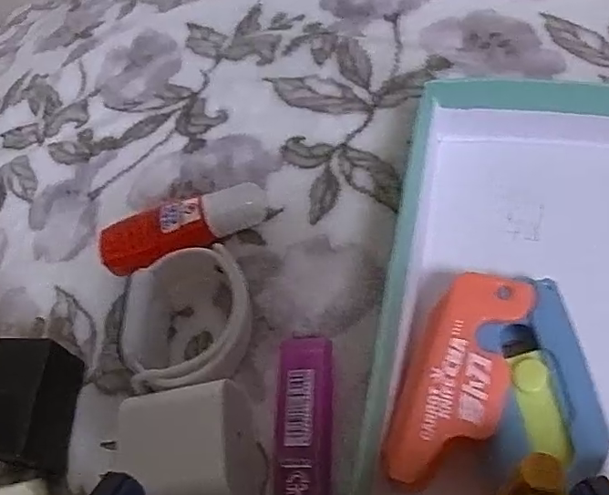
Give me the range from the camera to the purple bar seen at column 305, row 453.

17.0cm

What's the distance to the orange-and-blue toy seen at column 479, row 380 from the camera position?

15.2cm

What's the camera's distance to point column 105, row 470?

19.8cm

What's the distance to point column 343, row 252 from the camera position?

21.9cm

